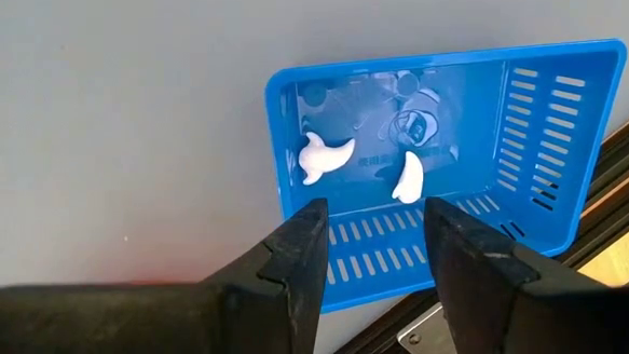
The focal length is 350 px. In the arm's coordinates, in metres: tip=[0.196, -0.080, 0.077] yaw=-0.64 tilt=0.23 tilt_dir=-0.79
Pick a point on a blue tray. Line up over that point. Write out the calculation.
Blue tray: pixel (561, 127)
Spot straight below the gripper: (324, 133)
Gap right in the picture ~ 0.117 m
Gap up in the picture ~ 0.006 m
Picture right, in the arm's axes = (cos(yaw), sin(yaw)) = (cos(-0.64), sin(-0.64)) = (0.802, -0.597)
Picture up, in the arm's axes = (-sin(yaw), cos(yaw)) = (0.597, 0.802)
Move = gap right * picture right + gap up * picture up = 0.117 * (0.802, -0.597) + 0.006 * (0.597, 0.802) = (0.097, -0.065) m
Target = tip + move = (0.196, -0.080) + (0.097, -0.065) = (0.293, -0.145) m
Length of the move = sqrt(0.097**2 + (-0.065)**2) = 0.117 m
Lined up before the move (within 0.02 m)? 0.117 >= 0.02, so no
